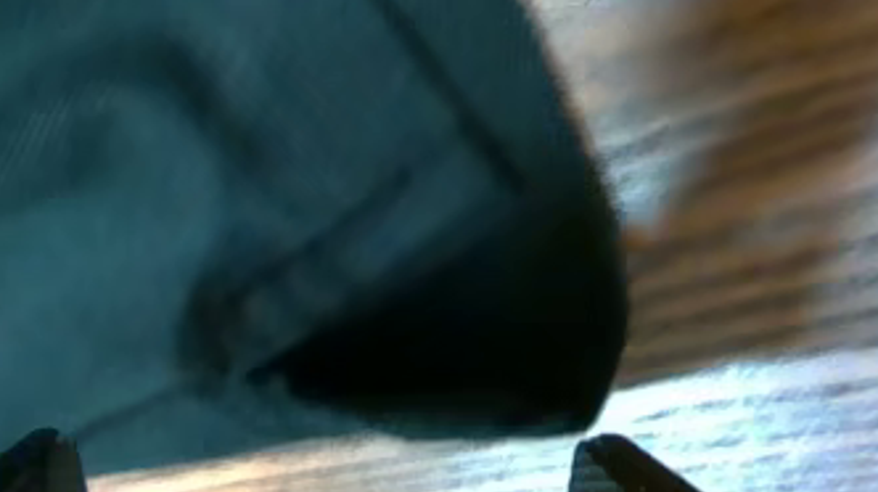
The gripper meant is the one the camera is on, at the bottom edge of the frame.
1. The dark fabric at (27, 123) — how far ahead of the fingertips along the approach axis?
Still 3.3 cm.
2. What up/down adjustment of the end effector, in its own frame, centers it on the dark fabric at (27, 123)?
It's 2.9 cm up in the gripper's frame.
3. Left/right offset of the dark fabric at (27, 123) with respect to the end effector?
Looks like 3.9 cm to the left.
